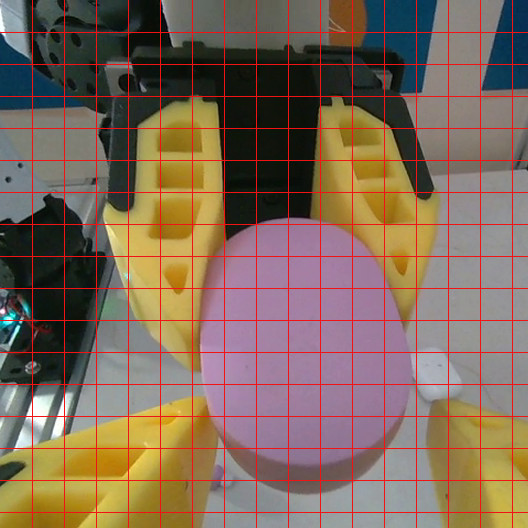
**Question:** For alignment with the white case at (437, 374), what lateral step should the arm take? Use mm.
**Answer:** right 118mm

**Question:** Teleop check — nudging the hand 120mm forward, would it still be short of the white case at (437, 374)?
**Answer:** yep

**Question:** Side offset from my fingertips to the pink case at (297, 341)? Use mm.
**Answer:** left 5mm

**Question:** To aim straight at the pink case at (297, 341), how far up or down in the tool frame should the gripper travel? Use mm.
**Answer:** up 21mm

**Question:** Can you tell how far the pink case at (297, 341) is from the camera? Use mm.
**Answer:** roughly 84mm

